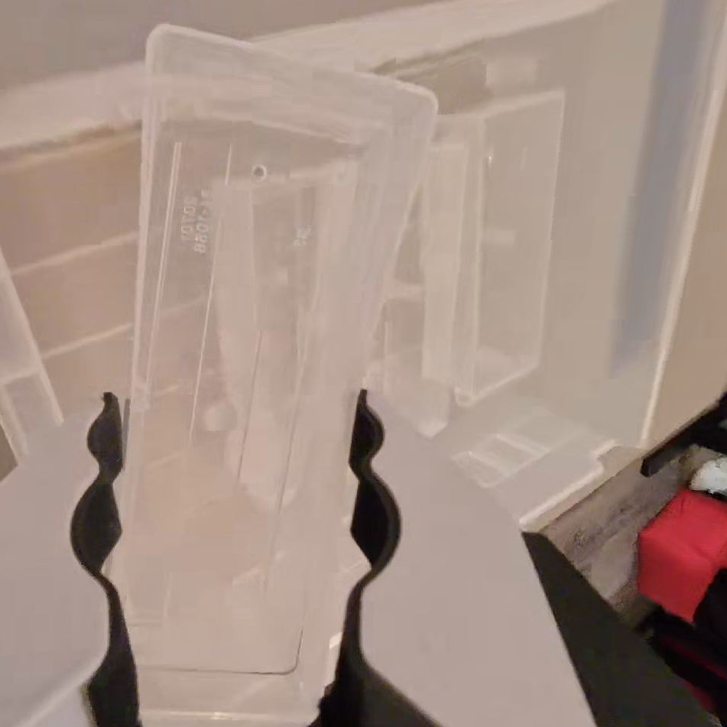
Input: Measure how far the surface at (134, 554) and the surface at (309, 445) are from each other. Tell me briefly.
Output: 5.3 centimetres
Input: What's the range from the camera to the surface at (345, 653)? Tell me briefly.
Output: Its depth is about 7.1 centimetres.
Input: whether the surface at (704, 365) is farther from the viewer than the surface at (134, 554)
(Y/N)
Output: Y
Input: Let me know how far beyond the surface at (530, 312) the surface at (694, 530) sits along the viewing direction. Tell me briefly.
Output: Around 203.3 centimetres deeper.
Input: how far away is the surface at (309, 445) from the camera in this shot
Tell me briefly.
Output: Approximately 14.1 centimetres.
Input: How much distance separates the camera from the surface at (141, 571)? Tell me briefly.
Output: Roughly 14.3 centimetres.
